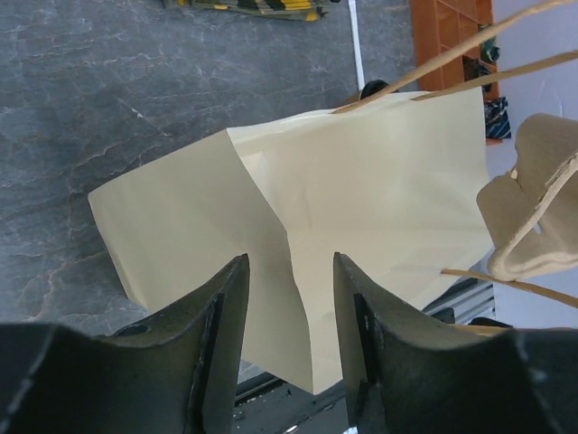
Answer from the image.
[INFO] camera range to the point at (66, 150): 32.1 cm.
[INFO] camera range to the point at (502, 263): 17.9 cm.
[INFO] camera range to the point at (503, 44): 79.3 cm.
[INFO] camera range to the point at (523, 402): 3.1 cm.
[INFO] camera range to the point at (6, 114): 29.5 cm.
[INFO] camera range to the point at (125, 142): 35.3 cm.
